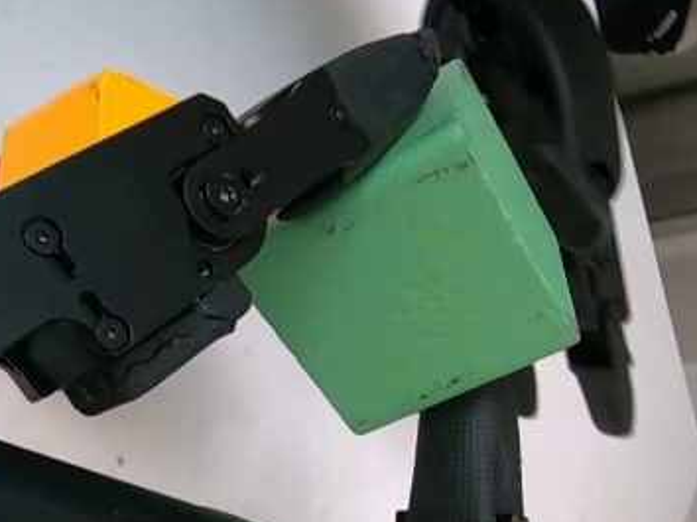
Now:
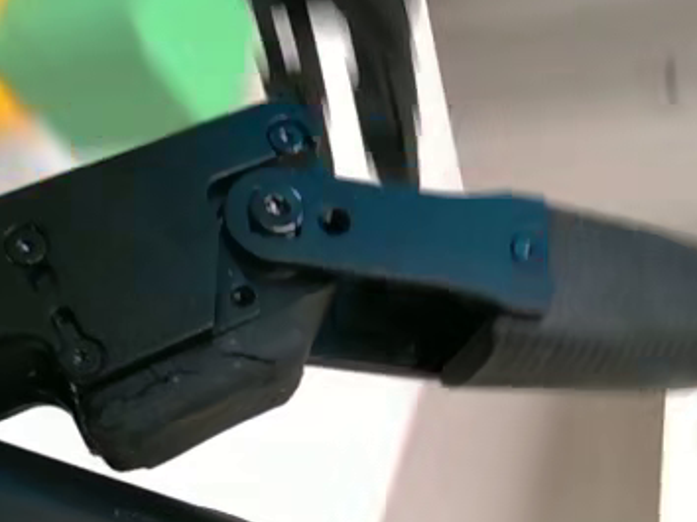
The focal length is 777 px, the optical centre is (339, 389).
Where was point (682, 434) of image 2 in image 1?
out of view
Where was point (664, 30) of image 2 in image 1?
out of view
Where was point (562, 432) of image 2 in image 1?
out of view
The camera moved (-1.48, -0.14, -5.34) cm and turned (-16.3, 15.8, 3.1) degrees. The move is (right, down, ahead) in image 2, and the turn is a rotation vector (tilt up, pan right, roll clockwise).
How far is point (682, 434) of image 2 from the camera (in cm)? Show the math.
Same point in image 1: out of view, so can't triangulate
Depth by eye ≈ 76.8 cm
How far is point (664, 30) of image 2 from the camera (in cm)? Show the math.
Same point in image 1: out of view, so can't triangulate
Depth by eye ≈ 134.6 cm
